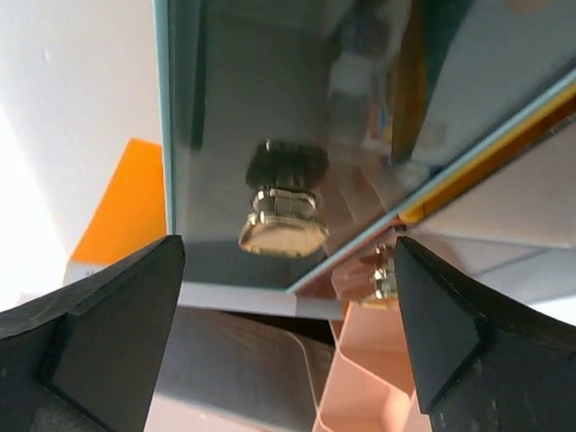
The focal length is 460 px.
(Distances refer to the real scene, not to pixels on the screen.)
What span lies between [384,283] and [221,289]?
0.17 meters

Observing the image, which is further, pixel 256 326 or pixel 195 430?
pixel 195 430

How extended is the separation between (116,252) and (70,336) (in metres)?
0.33

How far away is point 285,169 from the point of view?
0.13 meters

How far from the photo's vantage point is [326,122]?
0.356 ft

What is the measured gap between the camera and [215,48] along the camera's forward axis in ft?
0.29

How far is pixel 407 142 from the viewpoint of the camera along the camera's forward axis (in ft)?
0.38

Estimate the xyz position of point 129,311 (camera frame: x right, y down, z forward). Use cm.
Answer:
(-3.6, 2.2, 10.8)

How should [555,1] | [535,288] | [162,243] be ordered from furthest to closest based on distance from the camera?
[535,288], [162,243], [555,1]

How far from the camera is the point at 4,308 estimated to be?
2.970 ft

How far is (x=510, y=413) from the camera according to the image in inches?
2.59

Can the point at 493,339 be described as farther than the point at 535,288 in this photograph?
No

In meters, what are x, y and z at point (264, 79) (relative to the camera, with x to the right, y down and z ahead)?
(-0.005, -0.029, 0.095)

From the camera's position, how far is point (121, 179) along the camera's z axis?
49.1 centimetres

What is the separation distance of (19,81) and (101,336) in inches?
23.07

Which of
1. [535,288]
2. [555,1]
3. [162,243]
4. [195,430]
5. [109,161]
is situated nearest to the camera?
[555,1]

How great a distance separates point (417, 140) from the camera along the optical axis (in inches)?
4.43

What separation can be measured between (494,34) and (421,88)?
0.02 meters

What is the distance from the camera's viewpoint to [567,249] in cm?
18.0

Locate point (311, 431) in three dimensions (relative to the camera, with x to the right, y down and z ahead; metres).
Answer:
(0.024, 0.216, 0.473)

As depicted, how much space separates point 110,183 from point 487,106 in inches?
17.53

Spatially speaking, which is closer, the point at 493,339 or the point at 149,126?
the point at 493,339

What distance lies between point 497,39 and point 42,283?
1054 millimetres
